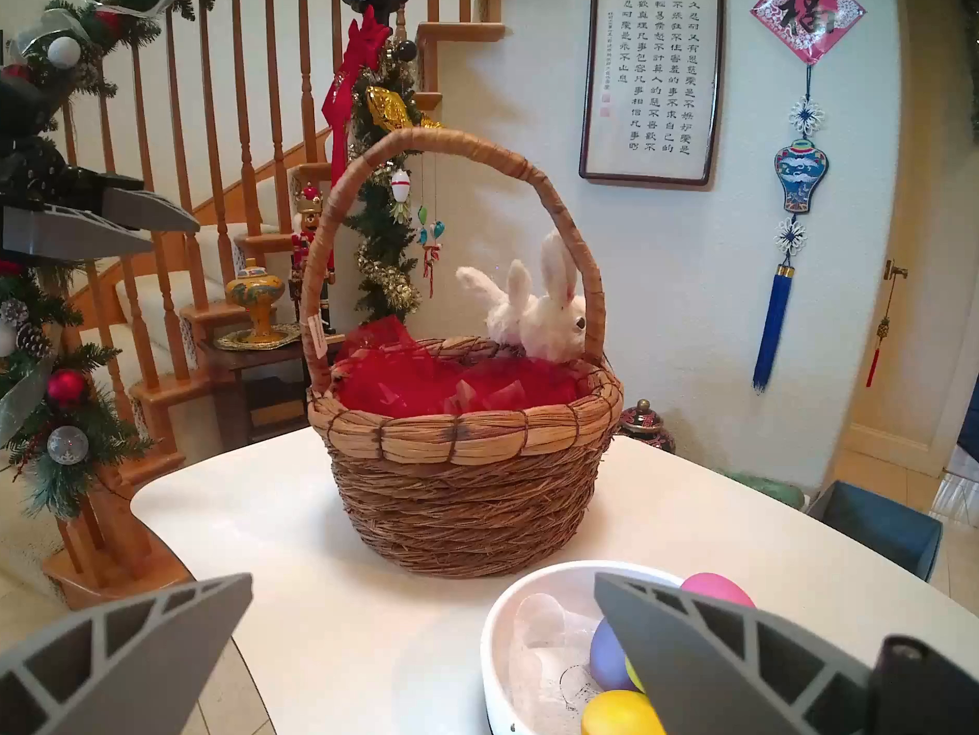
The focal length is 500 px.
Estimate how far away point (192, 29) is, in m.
1.16
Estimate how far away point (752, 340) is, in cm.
130.5
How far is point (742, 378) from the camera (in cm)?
135.5
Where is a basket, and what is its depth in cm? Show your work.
Pixel: (472, 494)
Endpoints: (448, 130), (475, 576)
Span in the image = √((475 - 448)² + (576 - 130)²) = 447 px
True span ≈ 29.4 cm
Depth = focal length · true span / span in the image = 500 · 29.4 / 447 = 32.9 cm
